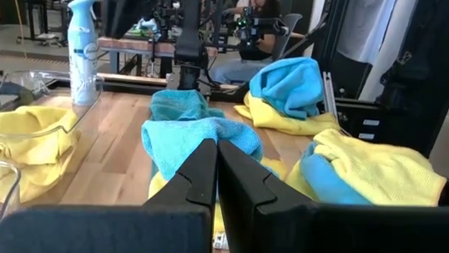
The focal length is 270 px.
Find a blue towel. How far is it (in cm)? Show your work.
Pixel: (285, 83)
Opposite edges: (249, 88), (322, 88)
Apparent size = 322 - 249 = 73 px
Real size ≈ 16.3 cm
Distance from the camera = focal length × real size / apparent size = 270 × 16.3 / 73 = 60.3 cm
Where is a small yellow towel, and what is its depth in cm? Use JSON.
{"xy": [38, 154], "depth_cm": 36.6}
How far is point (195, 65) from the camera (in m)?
0.722
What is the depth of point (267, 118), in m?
0.601
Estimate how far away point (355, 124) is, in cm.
79.1
